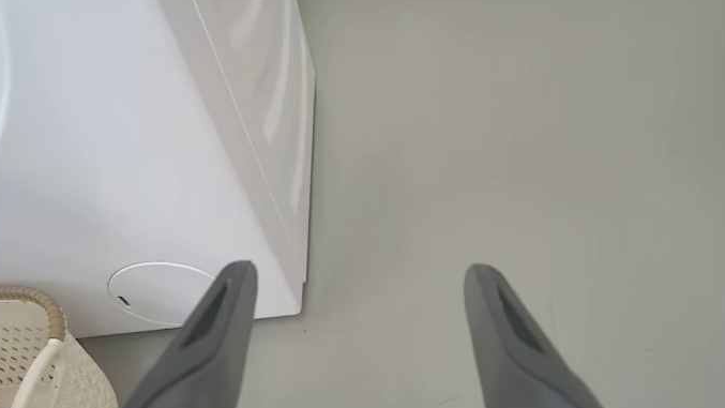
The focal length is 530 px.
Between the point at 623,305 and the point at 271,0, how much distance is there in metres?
0.42

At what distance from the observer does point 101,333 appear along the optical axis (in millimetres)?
500

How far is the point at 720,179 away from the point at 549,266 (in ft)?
0.66

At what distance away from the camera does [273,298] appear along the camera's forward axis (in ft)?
1.52

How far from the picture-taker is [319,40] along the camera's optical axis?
0.84 meters

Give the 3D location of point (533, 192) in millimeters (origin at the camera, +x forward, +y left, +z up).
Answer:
(558, -180, 12)

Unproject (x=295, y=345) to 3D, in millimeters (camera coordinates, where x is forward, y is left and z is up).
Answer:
(490, 62, -131)

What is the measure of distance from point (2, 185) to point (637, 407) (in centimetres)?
48.4

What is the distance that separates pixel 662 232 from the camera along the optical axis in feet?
1.64

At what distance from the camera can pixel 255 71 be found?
0.41 m

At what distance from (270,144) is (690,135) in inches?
17.76

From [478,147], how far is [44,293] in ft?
1.51

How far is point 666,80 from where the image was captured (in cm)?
63.4

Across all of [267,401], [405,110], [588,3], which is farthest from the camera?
[588,3]

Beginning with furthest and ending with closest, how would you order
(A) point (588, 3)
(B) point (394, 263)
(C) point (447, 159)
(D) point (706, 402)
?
(A) point (588, 3)
(C) point (447, 159)
(B) point (394, 263)
(D) point (706, 402)

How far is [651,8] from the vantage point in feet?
2.42

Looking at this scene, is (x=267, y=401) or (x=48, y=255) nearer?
(x=48, y=255)

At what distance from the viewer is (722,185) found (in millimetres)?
521

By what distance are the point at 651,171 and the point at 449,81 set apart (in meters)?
0.27

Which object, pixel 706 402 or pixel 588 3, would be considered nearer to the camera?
pixel 706 402

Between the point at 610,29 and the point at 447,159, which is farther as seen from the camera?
the point at 610,29

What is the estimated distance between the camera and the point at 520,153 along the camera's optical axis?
59.7 centimetres

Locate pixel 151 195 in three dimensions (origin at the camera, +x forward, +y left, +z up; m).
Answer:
(0.360, 0.146, 0.006)
